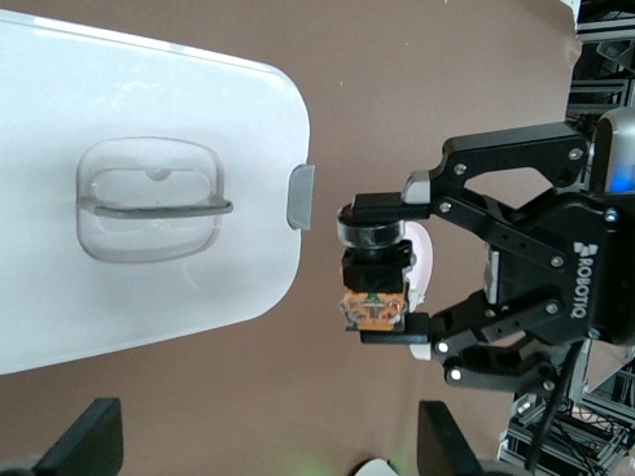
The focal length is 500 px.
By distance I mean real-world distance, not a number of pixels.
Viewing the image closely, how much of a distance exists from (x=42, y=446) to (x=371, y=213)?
1.523 ft

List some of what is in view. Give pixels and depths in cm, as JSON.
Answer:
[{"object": "switch", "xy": [373, 308], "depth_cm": 28.3}, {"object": "box", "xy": [91, 65], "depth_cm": 33.2}]

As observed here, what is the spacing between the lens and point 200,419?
0.66m

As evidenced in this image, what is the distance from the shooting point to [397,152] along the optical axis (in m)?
0.83

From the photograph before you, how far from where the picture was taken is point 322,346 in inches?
31.62

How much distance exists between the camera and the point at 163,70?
0.37m

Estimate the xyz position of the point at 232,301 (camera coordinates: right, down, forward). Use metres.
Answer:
(-0.079, 0.059, 0.462)

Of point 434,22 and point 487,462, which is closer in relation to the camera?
point 487,462

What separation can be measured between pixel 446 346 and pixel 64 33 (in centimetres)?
30.5

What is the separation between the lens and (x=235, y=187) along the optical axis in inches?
17.21

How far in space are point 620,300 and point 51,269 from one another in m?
0.34

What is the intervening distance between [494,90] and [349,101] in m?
0.43

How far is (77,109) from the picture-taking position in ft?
1.09

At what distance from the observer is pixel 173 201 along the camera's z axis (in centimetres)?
39.8

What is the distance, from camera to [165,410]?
613 millimetres

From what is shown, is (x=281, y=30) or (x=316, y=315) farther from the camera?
(x=316, y=315)

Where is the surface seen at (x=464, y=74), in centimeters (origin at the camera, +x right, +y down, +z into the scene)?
(27.1, -30.1, 93.2)

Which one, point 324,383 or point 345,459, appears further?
point 345,459
